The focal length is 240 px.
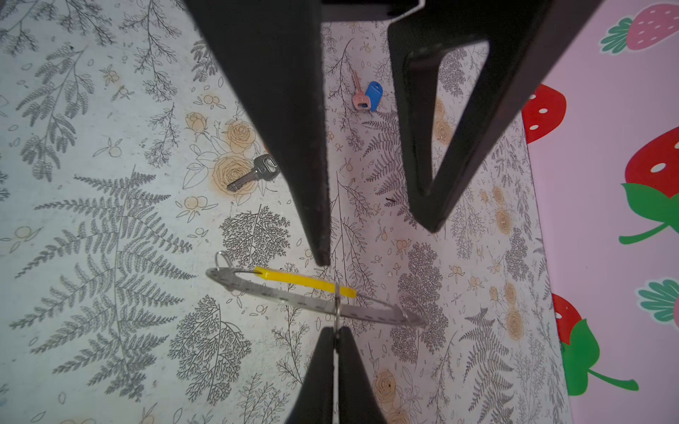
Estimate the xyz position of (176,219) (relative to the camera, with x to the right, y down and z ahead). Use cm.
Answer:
(-13.4, 1.0, 20.0)

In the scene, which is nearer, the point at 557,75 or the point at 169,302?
the point at 169,302

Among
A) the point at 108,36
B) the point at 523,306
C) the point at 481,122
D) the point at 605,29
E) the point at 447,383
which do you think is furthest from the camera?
the point at 605,29

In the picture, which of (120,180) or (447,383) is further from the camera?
(447,383)

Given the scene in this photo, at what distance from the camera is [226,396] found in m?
0.190

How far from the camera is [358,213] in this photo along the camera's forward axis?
27.7cm

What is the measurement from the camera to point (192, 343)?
187mm

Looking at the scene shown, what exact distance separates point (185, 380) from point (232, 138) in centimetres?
19.5

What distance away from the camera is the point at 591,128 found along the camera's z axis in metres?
0.426

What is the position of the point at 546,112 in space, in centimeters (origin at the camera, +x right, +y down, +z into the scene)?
(43.7, -18.3, 49.2)

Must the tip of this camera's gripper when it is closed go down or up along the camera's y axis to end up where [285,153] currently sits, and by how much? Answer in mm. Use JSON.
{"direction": "up", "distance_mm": 61}

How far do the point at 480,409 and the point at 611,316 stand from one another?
273mm

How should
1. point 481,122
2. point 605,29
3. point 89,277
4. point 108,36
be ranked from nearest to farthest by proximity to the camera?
point 481,122 < point 89,277 < point 108,36 < point 605,29

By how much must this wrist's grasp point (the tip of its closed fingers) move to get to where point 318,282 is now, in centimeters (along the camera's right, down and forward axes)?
(-1.5, 1.9, 13.7)

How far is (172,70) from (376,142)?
228 mm

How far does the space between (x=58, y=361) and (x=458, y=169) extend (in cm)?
25.7

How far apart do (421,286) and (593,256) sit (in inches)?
13.51

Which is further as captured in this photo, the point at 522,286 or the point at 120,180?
the point at 522,286

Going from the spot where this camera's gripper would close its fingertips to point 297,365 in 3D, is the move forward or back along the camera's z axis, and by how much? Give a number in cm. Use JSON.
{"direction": "forward", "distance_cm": 12.2}

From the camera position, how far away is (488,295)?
1.119ft

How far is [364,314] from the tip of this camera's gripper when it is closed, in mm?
172

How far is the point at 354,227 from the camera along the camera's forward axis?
27.1 cm

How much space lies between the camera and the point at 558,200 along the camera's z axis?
1.482ft

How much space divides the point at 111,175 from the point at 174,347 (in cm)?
13.5

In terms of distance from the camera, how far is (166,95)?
8.53 inches

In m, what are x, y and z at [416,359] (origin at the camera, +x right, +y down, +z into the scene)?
(0.091, 0.162, 0.270)

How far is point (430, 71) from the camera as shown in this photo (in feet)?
0.303
